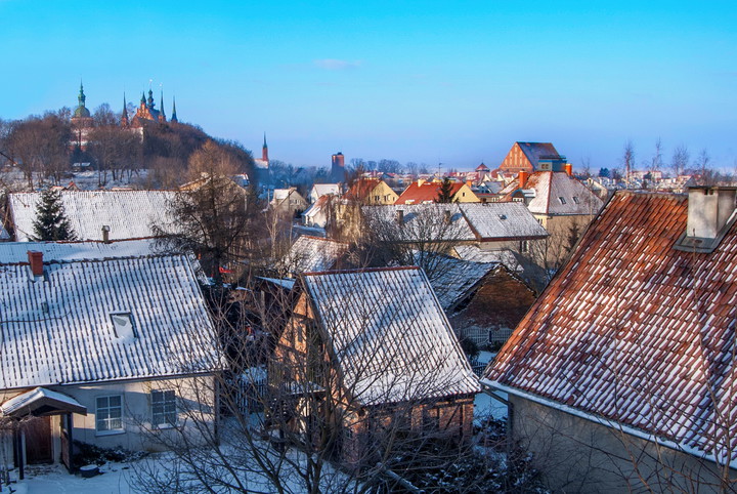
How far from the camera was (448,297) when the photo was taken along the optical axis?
2408cm

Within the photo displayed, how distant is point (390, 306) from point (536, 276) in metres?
16.0

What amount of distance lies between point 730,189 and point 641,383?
342cm

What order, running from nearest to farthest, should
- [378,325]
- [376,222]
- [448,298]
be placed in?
[378,325], [448,298], [376,222]

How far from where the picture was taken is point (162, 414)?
51.9ft

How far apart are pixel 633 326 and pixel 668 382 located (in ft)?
4.20

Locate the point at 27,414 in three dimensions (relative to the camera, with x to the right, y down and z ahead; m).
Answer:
(-6.99, 3.43, 14.20)

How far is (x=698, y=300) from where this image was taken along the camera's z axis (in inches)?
400

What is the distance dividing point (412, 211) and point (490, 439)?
97.0 feet

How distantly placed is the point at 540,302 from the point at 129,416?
30.9 feet

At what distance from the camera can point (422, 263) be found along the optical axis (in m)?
25.7

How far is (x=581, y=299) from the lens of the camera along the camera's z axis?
38.3 ft

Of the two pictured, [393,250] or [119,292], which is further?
[393,250]

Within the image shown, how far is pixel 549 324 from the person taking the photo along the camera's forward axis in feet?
38.7

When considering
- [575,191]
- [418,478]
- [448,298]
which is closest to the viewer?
[418,478]

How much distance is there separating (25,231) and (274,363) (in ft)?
120

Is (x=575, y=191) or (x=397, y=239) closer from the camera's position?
(x=397, y=239)

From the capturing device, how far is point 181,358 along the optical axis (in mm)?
15758

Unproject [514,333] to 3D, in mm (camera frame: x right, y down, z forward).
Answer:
(2586, 1533, 12289)

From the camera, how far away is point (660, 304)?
10.6 m

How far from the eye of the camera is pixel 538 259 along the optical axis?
35812 mm

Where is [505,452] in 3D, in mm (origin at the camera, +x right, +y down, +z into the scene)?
(2019, 3033, 10242)

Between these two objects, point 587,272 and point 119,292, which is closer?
point 587,272
